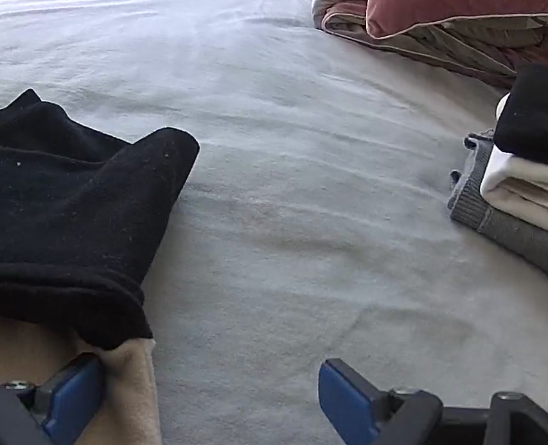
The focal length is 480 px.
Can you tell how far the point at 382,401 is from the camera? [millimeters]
98 millimeters.
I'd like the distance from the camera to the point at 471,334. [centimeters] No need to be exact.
About 22 centimeters.
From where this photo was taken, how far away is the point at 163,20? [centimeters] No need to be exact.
Close to 57 centimeters.
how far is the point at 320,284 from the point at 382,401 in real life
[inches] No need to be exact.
It comes to 5 inches.
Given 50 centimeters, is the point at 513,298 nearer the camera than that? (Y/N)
Y
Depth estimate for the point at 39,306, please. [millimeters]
The point at 39,306 sits about 127 millimeters away.
